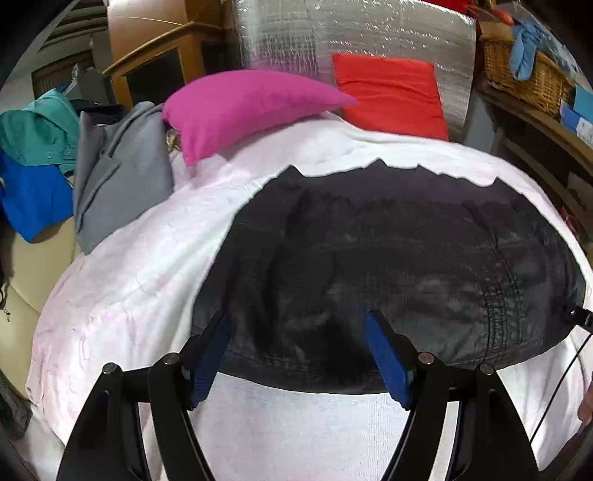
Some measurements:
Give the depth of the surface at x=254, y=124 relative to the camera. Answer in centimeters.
39 cm

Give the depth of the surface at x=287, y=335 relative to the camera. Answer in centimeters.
15 cm

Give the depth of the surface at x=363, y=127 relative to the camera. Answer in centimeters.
61 cm

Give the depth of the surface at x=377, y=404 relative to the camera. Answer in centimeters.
15 cm

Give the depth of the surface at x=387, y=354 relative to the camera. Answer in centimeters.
8 cm

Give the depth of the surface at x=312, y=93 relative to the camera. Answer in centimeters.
40 cm

